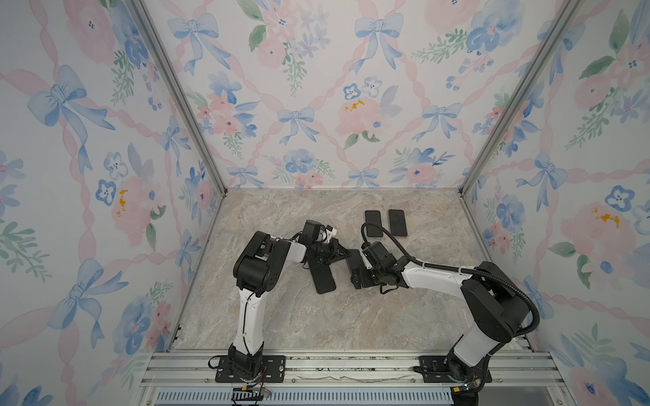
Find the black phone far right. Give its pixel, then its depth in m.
(397, 228), 1.086 m
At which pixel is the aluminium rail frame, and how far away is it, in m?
(541, 369), 0.775 m
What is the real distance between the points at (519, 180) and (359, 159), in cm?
61.4
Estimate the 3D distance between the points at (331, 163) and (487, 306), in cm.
84.9
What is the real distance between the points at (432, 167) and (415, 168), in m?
0.07
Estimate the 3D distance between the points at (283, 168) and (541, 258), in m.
1.03
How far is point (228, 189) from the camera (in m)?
1.26
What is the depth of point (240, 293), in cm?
59.6
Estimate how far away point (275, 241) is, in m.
0.64
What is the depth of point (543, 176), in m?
0.81
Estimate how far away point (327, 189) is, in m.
1.23
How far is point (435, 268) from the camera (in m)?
0.59
